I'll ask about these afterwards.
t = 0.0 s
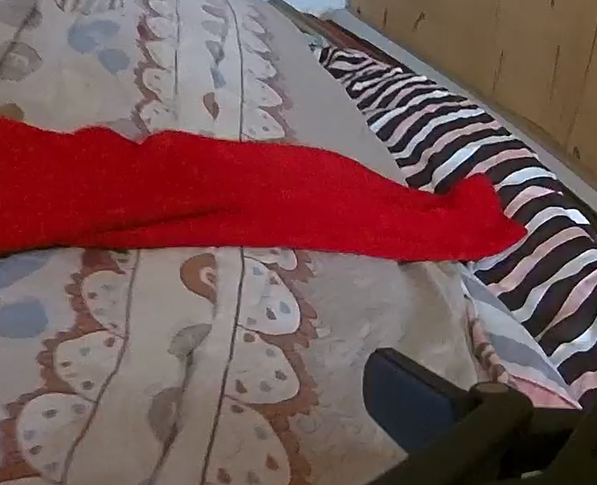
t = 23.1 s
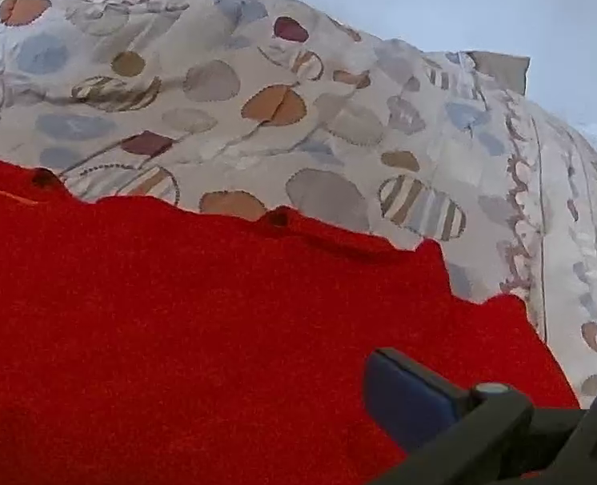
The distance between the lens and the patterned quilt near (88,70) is 0.557 m.
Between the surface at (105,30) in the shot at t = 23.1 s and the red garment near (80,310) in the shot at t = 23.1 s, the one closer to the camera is the red garment near (80,310) in the shot at t = 23.1 s.
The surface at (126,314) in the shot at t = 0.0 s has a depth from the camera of 0.308 m.
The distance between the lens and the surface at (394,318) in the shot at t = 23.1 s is 0.309 m.
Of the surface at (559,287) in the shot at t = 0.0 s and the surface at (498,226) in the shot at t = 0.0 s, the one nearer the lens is the surface at (559,287) in the shot at t = 0.0 s.
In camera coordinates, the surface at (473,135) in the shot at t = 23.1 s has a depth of 0.605 m.
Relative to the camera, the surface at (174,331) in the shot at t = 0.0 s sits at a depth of 0.299 m.
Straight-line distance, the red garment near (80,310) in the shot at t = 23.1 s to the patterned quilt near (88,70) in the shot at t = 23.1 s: 0.387 m.
